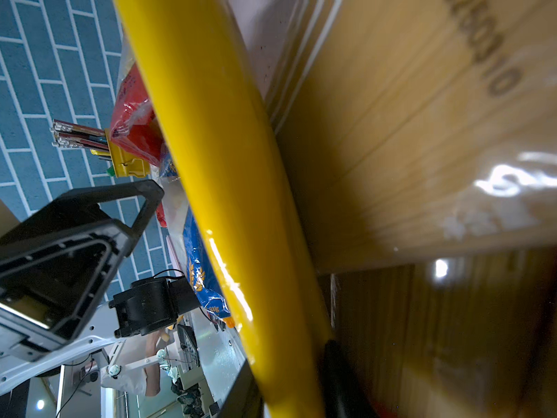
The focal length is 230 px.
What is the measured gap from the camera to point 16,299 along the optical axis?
0.127 m

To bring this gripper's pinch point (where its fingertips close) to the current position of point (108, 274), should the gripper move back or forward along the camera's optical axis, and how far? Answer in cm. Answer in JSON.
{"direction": "forward", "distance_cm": 4.3}

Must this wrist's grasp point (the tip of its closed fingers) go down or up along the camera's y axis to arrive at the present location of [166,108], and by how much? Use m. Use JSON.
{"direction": "up", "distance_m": 0.076}

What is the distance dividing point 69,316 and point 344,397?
5.91 inches

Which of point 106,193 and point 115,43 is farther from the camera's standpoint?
point 115,43

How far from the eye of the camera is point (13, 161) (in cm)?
53.4

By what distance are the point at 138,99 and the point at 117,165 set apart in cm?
33.9

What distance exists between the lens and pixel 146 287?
1.342ft

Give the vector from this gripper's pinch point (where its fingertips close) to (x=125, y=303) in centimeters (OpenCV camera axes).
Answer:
(-24.8, 8.8, 29.4)

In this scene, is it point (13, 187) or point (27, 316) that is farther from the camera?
point (13, 187)

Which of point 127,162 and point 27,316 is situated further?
point 127,162

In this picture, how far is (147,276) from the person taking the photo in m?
0.734

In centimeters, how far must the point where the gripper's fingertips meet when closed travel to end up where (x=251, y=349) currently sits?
3.3

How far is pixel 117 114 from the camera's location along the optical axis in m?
0.222

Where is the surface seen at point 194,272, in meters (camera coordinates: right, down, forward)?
(-0.090, 0.065, 0.257)

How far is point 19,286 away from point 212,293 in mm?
144

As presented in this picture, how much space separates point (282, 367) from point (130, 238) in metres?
0.108

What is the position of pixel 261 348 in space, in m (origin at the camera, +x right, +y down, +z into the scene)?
(-0.004, 0.036, 0.065)

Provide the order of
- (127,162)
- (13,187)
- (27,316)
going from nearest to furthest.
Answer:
(27,316), (127,162), (13,187)

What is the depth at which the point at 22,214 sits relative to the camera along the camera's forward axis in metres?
0.560

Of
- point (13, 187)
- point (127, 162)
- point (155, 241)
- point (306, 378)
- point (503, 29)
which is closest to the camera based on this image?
point (503, 29)

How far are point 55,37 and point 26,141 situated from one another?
21.2 cm

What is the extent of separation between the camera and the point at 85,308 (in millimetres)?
139

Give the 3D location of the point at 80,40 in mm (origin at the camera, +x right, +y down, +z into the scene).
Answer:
(-424, -340, 544)

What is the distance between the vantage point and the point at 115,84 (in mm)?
591

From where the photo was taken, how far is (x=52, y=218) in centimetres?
17.3

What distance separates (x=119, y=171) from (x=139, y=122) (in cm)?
31.9
